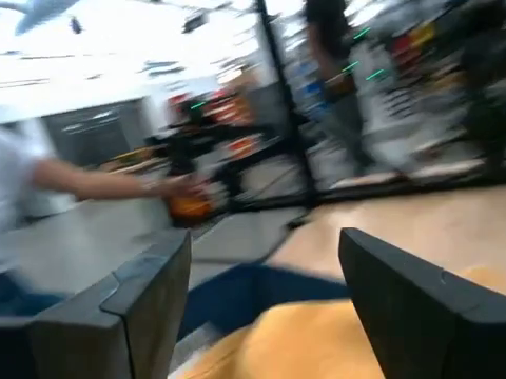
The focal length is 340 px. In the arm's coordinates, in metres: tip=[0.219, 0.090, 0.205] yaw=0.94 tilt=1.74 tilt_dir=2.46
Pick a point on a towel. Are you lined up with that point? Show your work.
Towel: pixel (320, 337)
Spot straight below the gripper: below the image
Error right in the image: about 0.020 m
Error up in the image: about 0.098 m
Image right, in the arm's axes = (cos(yaw), sin(yaw)) = (cos(0.94), sin(0.94)) = (0.590, 0.808)
Image up, in the arm's axes = (-sin(yaw), cos(yaw)) = (-0.808, 0.590)
Move = error right * image right + error up * image up = 0.020 * (0.590, 0.808) + 0.098 * (-0.808, 0.590) = (-0.067, 0.074) m
Goal = tip + move = (0.219, 0.090) + (-0.067, 0.074) = (0.152, 0.164) m
Length of the move = sqrt((-0.067)^2 + 0.074^2) = 0.100 m
Lined up (within 0.02 m)? 0.100 >= 0.02, so no
